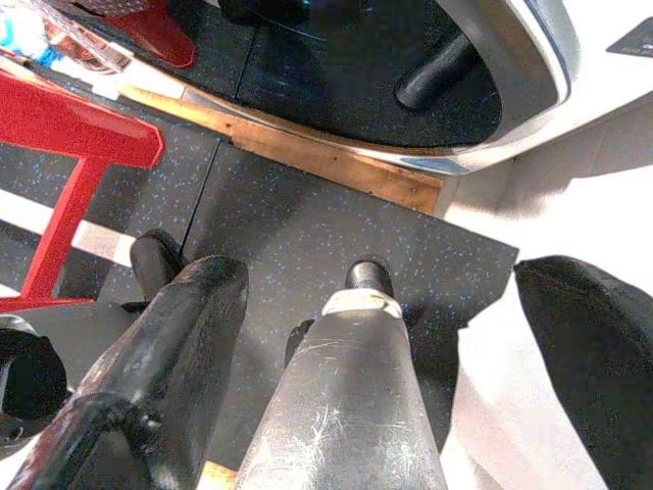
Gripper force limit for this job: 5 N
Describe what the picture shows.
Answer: A view looking down past grey and black robot parts at a dark speckled floor, with a red frame on the left and a rounded pale object with a dark interior at the top.
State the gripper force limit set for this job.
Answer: 5 N
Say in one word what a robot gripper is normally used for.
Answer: Grasping
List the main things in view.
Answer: Gripper parts, speckled dark mat, red frame, wooden strip, white curved machine
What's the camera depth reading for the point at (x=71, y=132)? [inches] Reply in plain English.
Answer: Around 18.5 inches.
